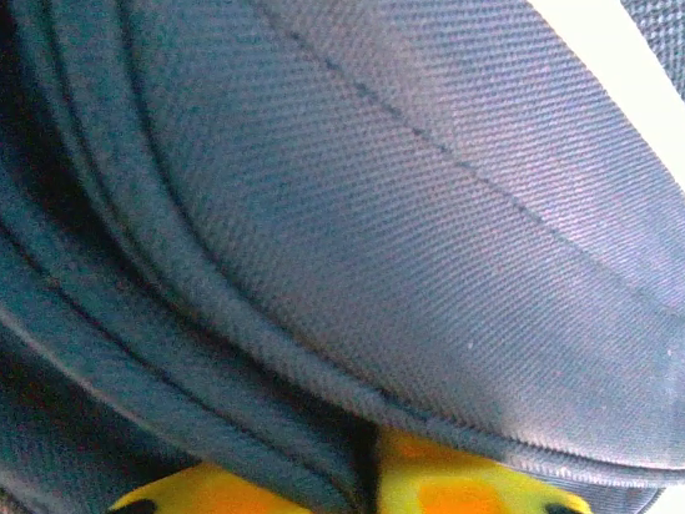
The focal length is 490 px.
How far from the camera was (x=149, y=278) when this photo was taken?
64 mm

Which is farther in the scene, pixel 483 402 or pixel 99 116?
pixel 483 402

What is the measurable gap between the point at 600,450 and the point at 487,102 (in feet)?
0.245

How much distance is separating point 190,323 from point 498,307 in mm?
52

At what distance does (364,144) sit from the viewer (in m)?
0.071

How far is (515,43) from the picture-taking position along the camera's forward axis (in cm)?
8.1

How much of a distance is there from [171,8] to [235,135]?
0.63 inches

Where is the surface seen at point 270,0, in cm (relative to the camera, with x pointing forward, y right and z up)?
(6.2, -0.9, 3.2)

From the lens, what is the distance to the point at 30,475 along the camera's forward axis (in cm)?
7.1

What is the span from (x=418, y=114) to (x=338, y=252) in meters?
0.024

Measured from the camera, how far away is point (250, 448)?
0.220 feet

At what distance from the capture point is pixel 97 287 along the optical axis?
0.063 meters

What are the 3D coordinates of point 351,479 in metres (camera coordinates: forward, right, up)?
(0.072, 0.001, -0.033)

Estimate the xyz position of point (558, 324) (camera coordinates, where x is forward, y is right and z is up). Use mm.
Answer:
(95, 42, -13)

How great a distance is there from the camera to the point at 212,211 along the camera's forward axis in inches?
2.48

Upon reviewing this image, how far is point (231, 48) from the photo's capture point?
61 mm

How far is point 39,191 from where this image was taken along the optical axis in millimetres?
61

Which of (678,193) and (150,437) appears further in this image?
(678,193)

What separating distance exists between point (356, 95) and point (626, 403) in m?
0.092

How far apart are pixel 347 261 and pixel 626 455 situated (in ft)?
0.274

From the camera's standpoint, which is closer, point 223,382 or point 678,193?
point 223,382
